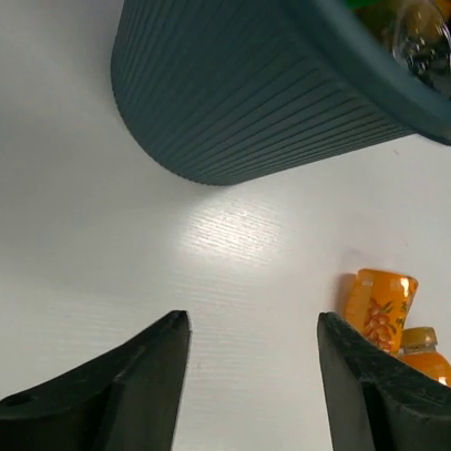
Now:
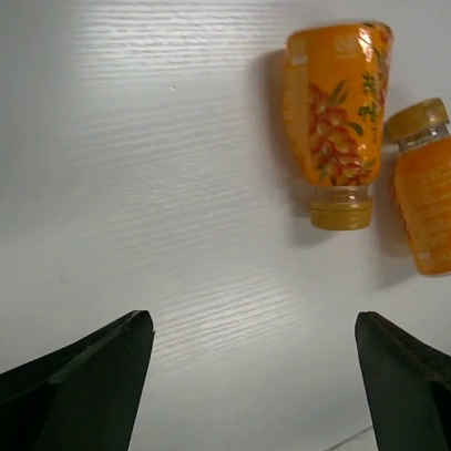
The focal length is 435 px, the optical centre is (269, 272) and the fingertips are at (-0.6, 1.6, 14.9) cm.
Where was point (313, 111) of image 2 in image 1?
[369, 313]
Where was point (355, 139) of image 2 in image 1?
[391, 335]
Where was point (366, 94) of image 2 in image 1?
[401, 312]
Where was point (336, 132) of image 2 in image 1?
[381, 328]
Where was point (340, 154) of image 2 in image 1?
[380, 341]
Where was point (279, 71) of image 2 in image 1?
[349, 285]
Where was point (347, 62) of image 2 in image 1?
[395, 293]
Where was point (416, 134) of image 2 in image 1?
[415, 345]
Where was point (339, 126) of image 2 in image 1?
[384, 325]
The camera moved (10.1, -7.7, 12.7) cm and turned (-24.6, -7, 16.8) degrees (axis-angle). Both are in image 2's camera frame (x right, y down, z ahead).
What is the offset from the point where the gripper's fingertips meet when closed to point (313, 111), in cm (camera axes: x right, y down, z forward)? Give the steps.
In image 1: (369, 313)
Lens distortion: small
With the camera's turn undone = (369, 313) rotated by (24.6, 7, -16.8) degrees = (415, 77)
Parallax in x = 415 - 313 = 102 px
Pixels from centre = 415 - 269 = 146 px
Depth = (focal length × move right - pixels from centre × move ahead) / parallax = (435 × 10.1 - 146 × 12.7) / 102 = (4393.5 - 1854.2) / 102 = 2539.3 / 102 = 24.9 cm
Right of the camera = (x - centre x) × depth / focal length = (313 - 269) × 24.9 / 435 = 2.5 cm
Down from the camera = (y - centre y) × depth / focal length = (111 - 272) × 24.9 / 435 = -9.2 cm
Offset = (right, down, depth) - fingertips = (2.5, -9.2, 24.9) - (-0.6, 1.6, 14.9) = (3.1, -10.8, 10.0) cm
Is that point where the fingertips would close? no
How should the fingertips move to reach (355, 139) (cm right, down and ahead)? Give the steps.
In image 1: (391, 335)
Lens distortion: small
With the camera's turn undone = (391, 335) rotated by (24.6, 7, -16.8) degrees = (444, 94)
Parallax in x = 444 - 355 = 89 px
Pixels from centre = 444 - 269 = 175 px
Depth = (focal length × move right - pixels from centre × move ahead) / parallax = (435 × 10.1 - 175 × 12.7) / 89 = (4393.5 - 2222.5) / 89 = 2171 / 89 = 24.4 cm
Right of the camera = (x - centre x) × depth / focal length = (355 - 269) × 24.4 / 435 = 4.8 cm
Down from the camera = (y - centre y) × depth / focal length = (139 - 272) × 24.4 / 435 = -7.5 cm
Offset = (right, down, depth) - fingertips = (4.8, -7.5, 24.4) - (-0.6, 1.6, 14.9) = (5.4, -9.1, 9.5) cm
Is that point where the fingertips would close? no
